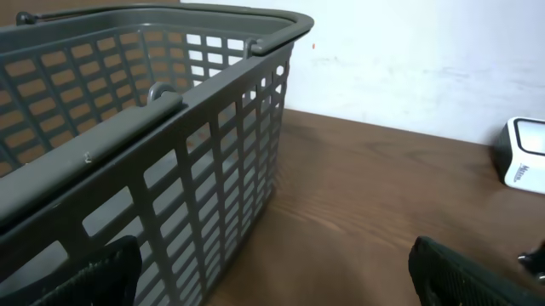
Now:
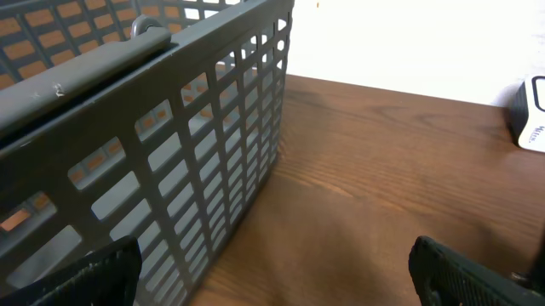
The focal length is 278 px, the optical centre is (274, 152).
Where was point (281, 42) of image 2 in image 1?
[279, 86]
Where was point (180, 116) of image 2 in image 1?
[183, 163]
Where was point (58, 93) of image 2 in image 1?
[87, 160]
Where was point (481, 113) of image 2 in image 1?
[468, 151]
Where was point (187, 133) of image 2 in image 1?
[190, 178]
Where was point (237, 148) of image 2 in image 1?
[234, 187]
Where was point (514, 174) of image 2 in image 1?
[502, 212]
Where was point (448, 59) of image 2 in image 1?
[436, 99]
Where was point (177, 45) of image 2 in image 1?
[187, 106]
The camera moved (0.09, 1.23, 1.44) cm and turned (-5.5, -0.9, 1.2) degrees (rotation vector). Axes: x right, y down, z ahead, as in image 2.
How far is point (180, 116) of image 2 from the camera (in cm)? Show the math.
Match in image 1: (183, 163)
Lens distortion: small
Without the rotation = (183, 163) rotated by (5.5, 0.9, -1.2) degrees = (188, 138)
Shift in y = 138 − 116 = 22 px
Pixels from centre = 138 − 152 = -14 px
Depth = (focal length × move down − pixels from centre × move ahead) / shift = (278 × 1.23 − (-14) × 1.44) / 22 = (341.94 − (-20.16)) / 22 = 362.1 / 22 = 16.5 cm
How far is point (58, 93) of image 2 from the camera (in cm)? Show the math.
Match in image 1: (87, 160)
Lens distortion: small
Without the rotation = (87, 160) rotated by (5.5, 0.9, -1.2) degrees = (93, 137)
Shift in y = 137 − 93 = 44 px
Pixels from centre = 137 − 152 = -15 px
Depth = (focal length × move down − pixels from centre × move ahead) / shift = (278 × 1.23 − (-15) × 1.44) / 44 = (341.94 − (-21.6)) / 44 = 363.54 / 44 = 8.3 cm
